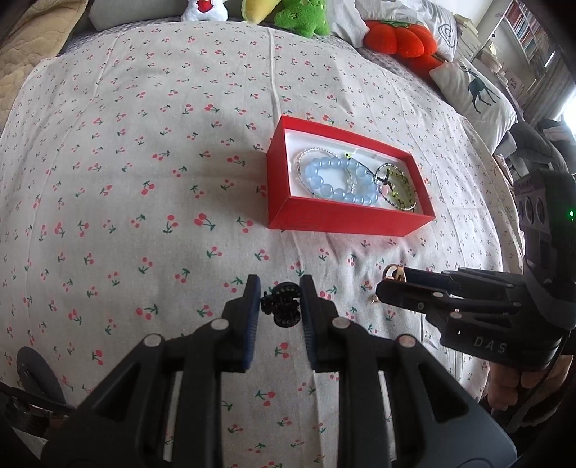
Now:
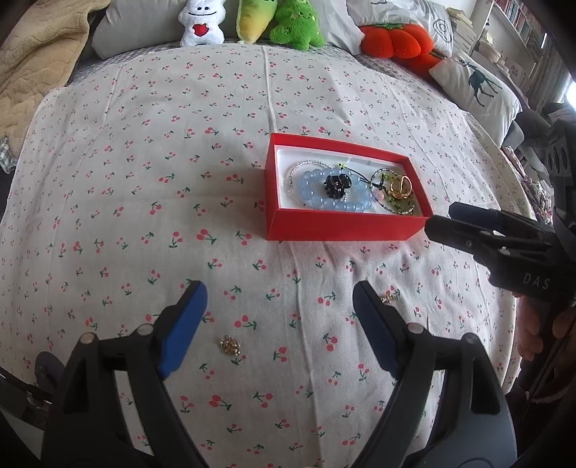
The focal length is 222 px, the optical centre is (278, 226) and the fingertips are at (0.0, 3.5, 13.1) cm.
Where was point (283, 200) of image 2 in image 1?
[292, 187]
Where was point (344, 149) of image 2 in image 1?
[351, 139]
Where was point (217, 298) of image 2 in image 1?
[217, 290]
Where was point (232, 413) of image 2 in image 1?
[233, 413]
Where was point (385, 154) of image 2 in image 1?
[389, 149]
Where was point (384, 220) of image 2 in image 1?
[387, 215]
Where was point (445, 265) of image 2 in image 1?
[439, 264]
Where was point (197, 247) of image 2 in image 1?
[194, 233]
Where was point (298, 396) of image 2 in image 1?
[301, 393]
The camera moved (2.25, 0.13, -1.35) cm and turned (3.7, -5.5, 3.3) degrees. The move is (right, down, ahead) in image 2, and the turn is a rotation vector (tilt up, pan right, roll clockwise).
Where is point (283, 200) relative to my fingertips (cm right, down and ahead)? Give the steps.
Same point in image 1: (292, 187)
Lens distortion: small
Without the rotation = (292, 187) rotated by (-3.7, 5.5, -3.3) degrees = (311, 200)
Parallax in x = 311 − 283 = 28 px
Pixels from centre = 311 − 278 = 33 px
Depth = (focal length × move right − pixels from centre × move ahead) / parallax = (222 × 2.25 − 33 × (-1.35)) / 28 = (499.5 − (-44.55)) / 28 = 544.05 / 28 = 19.4 cm
Right of the camera = (x − centre x) × depth / focal length = (283 − 278) × 19.4 / 222 = 0.4 cm
Down from the camera = (y − centre y) × depth / focal length = (200 − 226) × 19.4 / 222 = -2.3 cm
Offset = (right, down, depth) − fingertips = (0.4, -2.3, 19.4) − (0.0, 3.5, 13.1) = (0.4, -5.8, 6.3) cm
If I closed now, would that point be between the fingertips? no
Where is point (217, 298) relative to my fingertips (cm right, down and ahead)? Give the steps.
Same point in image 1: (217, 290)
Lens distortion: small
Without the rotation = (217, 290) rotated by (-3.7, 5.5, -3.3) degrees = (243, 307)
Parallax in x = 243 − 217 = 26 px
Pixels from centre = 243 − 278 = -35 px
Depth = (focal length × move right − pixels from centre × move ahead) / parallax = (222 × 2.25 − (-35) × (-1.35)) / 26 = (499.5 − 47.25) / 26 = 452.25 / 26 = 17.4 cm
Right of the camera ≈ -5.0 cm
Down from the camera ≈ 6.0 cm
Offset = (right, down, depth) − fingertips = (-5.0, 6.0, 17.4) − (0.0, 3.5, 13.1) = (-5.0, 2.5, 4.3) cm
If I closed now, would that point be between the fingertips? no
